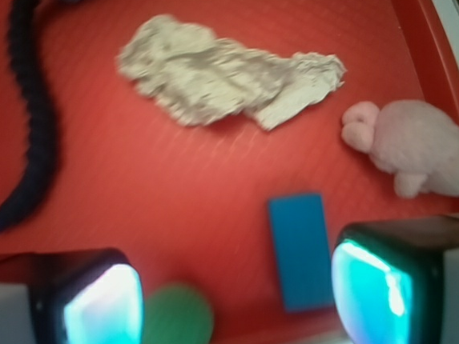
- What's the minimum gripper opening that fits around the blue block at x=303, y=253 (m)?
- 0.028 m
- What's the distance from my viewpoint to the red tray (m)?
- 0.155 m
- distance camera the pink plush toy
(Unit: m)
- 0.121 m
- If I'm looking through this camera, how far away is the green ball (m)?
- 0.125 m
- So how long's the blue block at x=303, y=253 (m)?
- 0.061 m
